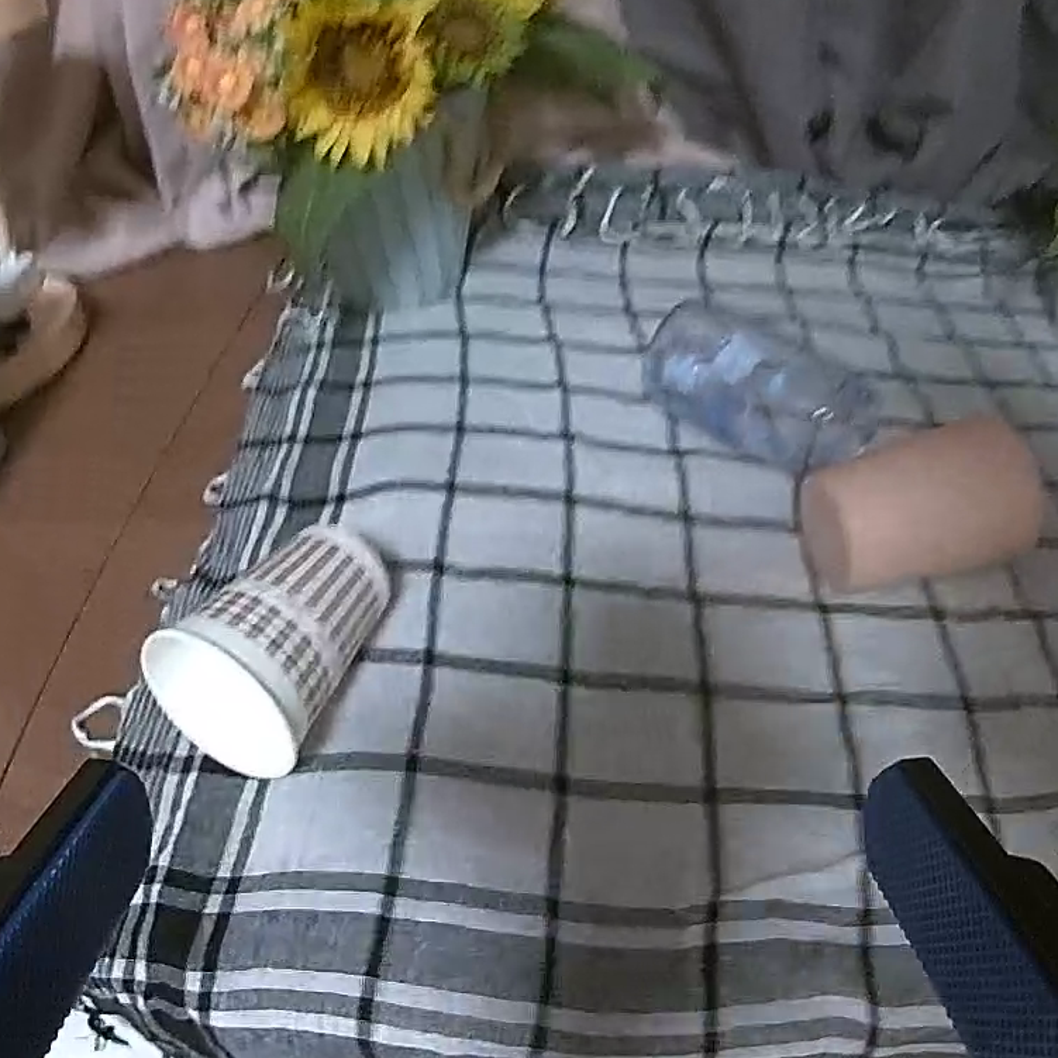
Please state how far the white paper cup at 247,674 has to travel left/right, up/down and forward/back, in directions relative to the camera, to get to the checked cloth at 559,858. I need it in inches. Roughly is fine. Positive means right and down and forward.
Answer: (4, 3, 0)
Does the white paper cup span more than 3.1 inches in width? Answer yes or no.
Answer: No.
